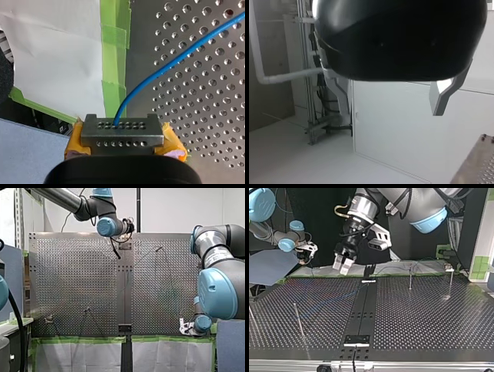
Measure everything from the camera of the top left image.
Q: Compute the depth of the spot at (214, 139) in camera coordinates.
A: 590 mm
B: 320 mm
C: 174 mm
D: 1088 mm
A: B
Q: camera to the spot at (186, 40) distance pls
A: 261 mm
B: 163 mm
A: A
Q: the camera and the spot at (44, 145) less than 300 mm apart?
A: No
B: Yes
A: A
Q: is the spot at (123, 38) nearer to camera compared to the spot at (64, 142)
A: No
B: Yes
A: B
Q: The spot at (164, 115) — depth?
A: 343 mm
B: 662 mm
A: A
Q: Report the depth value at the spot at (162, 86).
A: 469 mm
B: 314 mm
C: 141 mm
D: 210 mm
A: B
